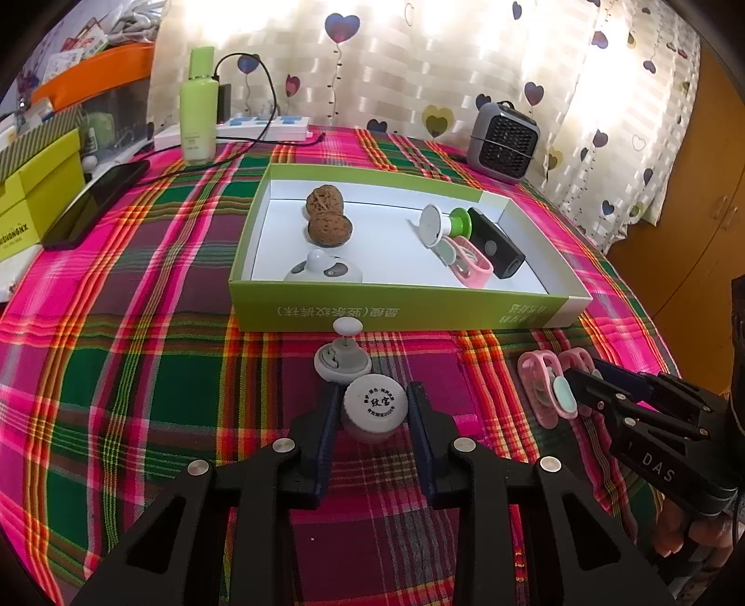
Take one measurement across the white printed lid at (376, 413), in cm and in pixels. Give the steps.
True size ~ 2.7 cm
Edges: (370, 373), (381, 439)
Apparent size = sqrt((381 - 370)**2 + (439 - 373)**2) = 67 px
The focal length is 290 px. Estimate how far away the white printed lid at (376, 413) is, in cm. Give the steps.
Distance = focal length * true size / apparent size = 290 * 2.7 / 67 = 11.7 cm
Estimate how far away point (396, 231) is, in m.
0.223
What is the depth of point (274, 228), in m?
0.197
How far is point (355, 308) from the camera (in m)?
0.135
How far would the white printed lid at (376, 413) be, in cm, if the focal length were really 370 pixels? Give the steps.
Distance = focal length * true size / apparent size = 370 * 2.7 / 67 = 14.9 cm
